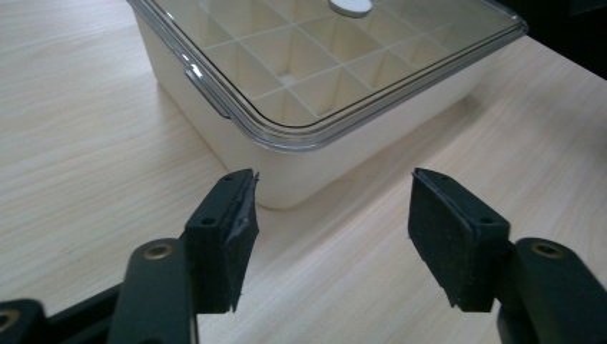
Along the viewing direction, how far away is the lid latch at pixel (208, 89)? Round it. 0.16 metres.
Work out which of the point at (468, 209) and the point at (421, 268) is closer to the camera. The point at (468, 209).
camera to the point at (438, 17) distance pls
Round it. 0.33 metres.
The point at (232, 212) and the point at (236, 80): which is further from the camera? The point at (236, 80).
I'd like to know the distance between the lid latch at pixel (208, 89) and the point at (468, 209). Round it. 0.13 metres.
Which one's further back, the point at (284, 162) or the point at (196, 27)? The point at (196, 27).
